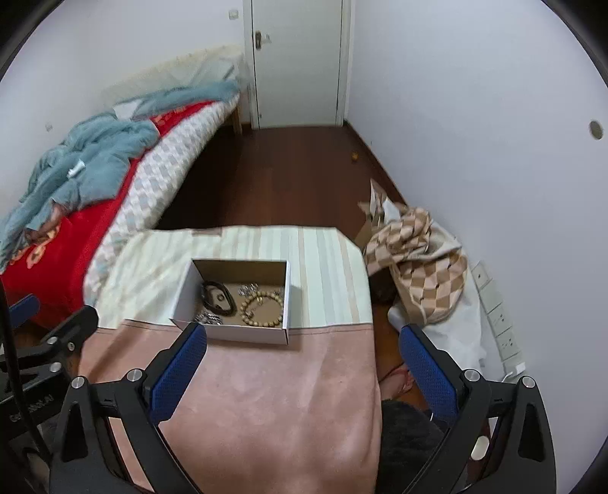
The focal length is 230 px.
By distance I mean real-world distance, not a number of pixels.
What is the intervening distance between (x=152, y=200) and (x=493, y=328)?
118.8cm

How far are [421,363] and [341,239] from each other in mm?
414

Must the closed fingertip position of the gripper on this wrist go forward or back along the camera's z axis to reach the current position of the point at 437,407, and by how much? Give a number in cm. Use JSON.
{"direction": "back", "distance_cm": 6.2}

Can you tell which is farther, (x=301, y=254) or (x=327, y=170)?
(x=327, y=170)

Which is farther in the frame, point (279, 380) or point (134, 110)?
point (134, 110)

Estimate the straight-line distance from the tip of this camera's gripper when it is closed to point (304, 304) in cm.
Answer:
28.2

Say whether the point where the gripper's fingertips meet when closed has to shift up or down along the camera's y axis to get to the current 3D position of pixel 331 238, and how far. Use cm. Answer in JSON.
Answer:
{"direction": "up", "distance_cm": 7.9}

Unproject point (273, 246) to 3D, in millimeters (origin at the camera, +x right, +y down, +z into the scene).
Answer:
(-60, -24, 490)

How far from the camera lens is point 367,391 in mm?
310

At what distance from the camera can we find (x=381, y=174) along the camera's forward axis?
4.797 ft

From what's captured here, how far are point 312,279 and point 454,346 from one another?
0.517 m

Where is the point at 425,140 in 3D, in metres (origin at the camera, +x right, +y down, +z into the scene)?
(0.577, -0.549, 0.887)

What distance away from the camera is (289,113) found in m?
2.003

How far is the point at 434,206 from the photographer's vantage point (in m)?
0.925

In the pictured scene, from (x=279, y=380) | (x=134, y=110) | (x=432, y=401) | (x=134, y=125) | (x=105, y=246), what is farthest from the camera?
(x=134, y=110)

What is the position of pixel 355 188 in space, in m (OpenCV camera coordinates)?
(0.336, -0.440, 1.406)

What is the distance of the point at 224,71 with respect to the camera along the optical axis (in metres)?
1.445

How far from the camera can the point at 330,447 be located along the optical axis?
0.835 feet

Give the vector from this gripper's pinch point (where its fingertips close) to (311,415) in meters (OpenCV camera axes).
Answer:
(0.011, 0.195, 0.158)

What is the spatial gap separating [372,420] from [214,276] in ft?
1.216

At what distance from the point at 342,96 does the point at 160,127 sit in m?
1.705

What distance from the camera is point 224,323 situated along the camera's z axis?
1.243 ft

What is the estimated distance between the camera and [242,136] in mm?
1957

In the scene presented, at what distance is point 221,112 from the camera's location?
1.244 meters

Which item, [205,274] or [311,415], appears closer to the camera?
[311,415]

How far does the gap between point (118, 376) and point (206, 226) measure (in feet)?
3.212

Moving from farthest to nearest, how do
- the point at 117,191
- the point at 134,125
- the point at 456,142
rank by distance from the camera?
the point at 134,125, the point at 456,142, the point at 117,191
